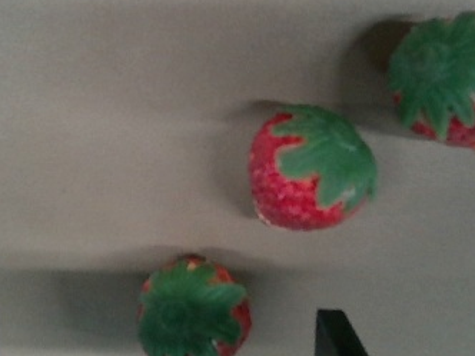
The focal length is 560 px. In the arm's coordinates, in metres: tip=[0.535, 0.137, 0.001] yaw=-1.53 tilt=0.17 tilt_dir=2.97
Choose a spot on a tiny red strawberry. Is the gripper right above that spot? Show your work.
Tiny red strawberry: at (192, 308)
Going straight down, the gripper lands at: (161, 322)
Error right in the image ≈ 0.010 m
Error up in the image ≈ 0.017 m
Image right, in the arm's axes = (cos(yaw), sin(yaw)) = (cos(-1.53), sin(-1.53)) = (0.041, -0.999)
Image up, in the arm's axes = (-sin(yaw), cos(yaw)) = (0.999, 0.041)
Move = error right * image right + error up * image up = 0.010 * (0.041, -0.999) + 0.017 * (0.999, 0.041) = (0.017, -0.009) m
New position = tip + move = (0.535, 0.137) + (0.017, -0.009) = (0.552, 0.128) m
Length of the move = sqrt(0.017^2 + (-0.009)^2) = 0.019 m
Lined up (within 0.02 m)? 0.019 < 0.02, so yes
